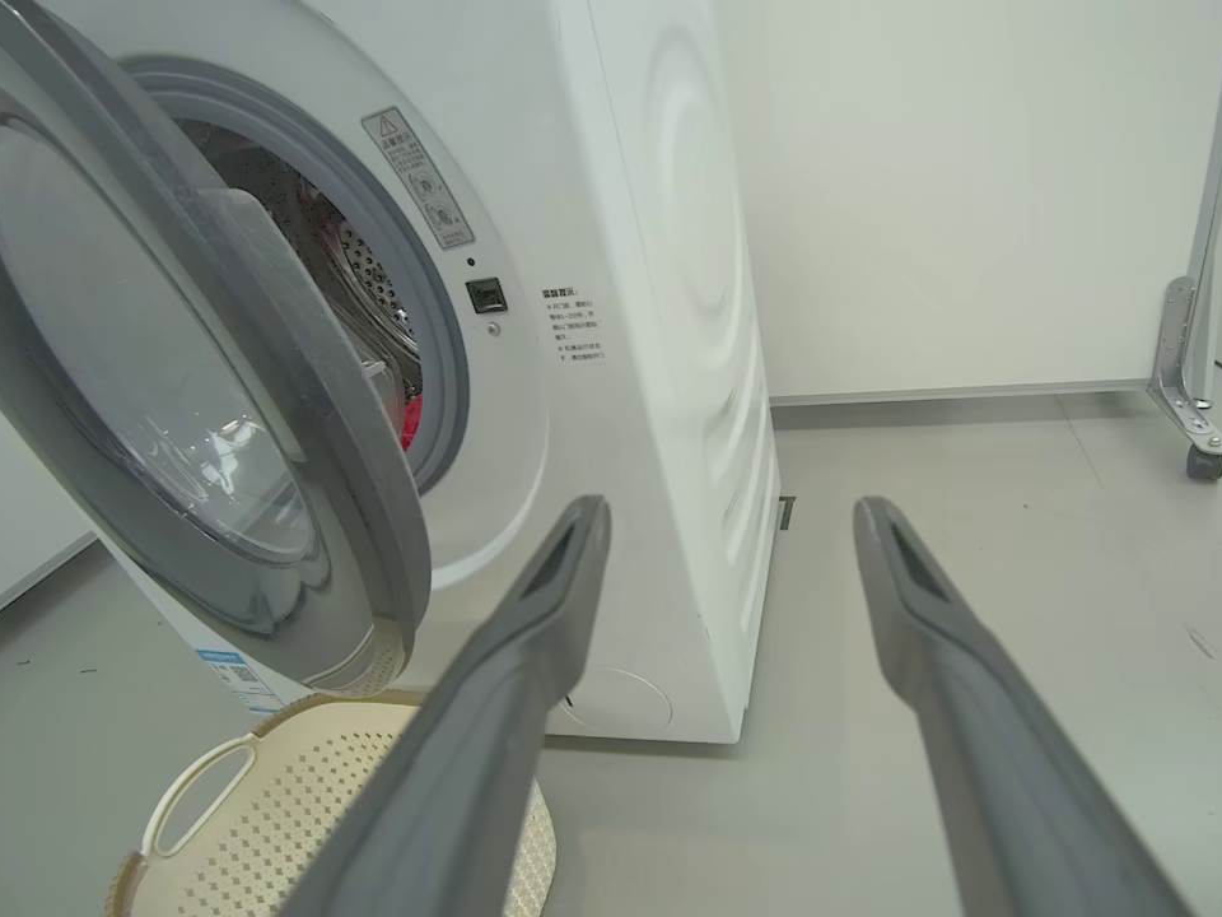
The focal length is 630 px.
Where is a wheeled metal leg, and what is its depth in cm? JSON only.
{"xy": [1208, 454], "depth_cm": 73.9}
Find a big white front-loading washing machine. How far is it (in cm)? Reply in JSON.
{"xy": [472, 144], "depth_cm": 31.9}
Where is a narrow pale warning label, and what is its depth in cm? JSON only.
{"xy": [387, 129], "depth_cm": 32.8}
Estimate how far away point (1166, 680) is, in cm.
55.1
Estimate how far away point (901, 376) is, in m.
0.93
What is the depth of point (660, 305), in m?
0.40
